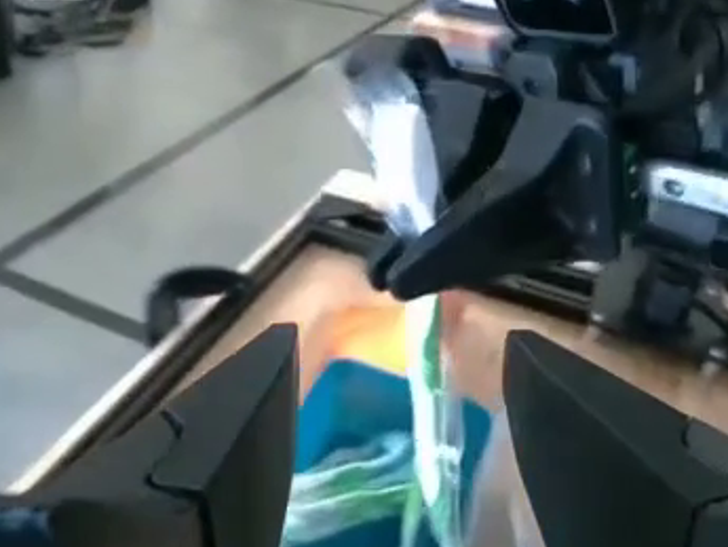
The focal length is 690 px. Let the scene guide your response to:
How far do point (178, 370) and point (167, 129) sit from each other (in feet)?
8.835

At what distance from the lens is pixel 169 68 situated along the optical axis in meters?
3.684

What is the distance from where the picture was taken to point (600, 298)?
0.685 meters

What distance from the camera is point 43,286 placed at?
2.020 m

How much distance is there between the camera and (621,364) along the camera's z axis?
2.104ft

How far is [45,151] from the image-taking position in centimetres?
275.5

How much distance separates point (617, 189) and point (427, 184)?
0.059 m

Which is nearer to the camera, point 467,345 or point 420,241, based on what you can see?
point 420,241

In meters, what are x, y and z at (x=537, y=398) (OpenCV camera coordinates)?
(0.023, 0.017, 0.093)

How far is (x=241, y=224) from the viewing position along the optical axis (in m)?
2.428

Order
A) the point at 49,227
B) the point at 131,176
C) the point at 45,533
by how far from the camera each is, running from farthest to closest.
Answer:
the point at 131,176 > the point at 49,227 > the point at 45,533

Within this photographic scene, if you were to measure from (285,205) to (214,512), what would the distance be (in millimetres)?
2544

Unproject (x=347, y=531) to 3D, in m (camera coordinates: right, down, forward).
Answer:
(-0.011, 0.155, 0.418)

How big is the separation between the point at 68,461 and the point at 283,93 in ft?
10.601

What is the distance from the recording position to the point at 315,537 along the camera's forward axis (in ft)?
1.300

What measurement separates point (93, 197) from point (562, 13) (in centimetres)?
251.1

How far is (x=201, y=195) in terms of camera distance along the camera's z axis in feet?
8.468

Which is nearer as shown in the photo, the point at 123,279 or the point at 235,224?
the point at 123,279

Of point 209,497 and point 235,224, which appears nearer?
point 209,497

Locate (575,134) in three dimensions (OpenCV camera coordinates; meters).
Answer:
(0.064, -0.043, 0.209)

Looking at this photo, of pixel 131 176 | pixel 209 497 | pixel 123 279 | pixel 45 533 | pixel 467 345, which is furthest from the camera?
pixel 131 176

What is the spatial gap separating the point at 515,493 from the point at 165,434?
1.512 feet

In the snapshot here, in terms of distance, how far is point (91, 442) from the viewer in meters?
0.489
